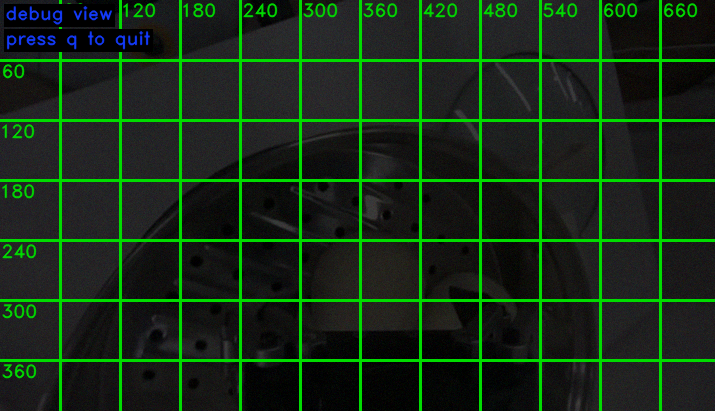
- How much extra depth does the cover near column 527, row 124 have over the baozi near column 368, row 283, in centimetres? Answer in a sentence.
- Relative to the camera, the cover near column 527, row 124 is deeper than the baozi near column 368, row 283 by 24.0 centimetres.
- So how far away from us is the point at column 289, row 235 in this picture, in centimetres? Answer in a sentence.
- In this image, the depth of the point at column 289, row 235 is roughly 23.7 centimetres.
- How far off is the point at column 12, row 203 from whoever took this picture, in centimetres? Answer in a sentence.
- In camera coordinates, the point at column 12, row 203 has a depth of 29.0 centimetres.
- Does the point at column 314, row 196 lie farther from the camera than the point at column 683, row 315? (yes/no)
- No.
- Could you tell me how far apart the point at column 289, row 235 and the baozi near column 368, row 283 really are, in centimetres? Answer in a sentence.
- The segment joining the point at column 289, row 235 and the baozi near column 368, row 283 has a length of 6.0 centimetres.
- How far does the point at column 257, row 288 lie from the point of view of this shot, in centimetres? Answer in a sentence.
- Measured from the camera, the point at column 257, row 288 is 25.3 centimetres away.
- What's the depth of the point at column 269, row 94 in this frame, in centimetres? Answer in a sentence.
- The point at column 269, row 94 is at a depth of 36.0 centimetres.
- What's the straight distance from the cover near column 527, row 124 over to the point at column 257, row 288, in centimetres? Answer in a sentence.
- A string stretched from the cover near column 527, row 124 to the point at column 257, row 288 would measure 40.8 centimetres.
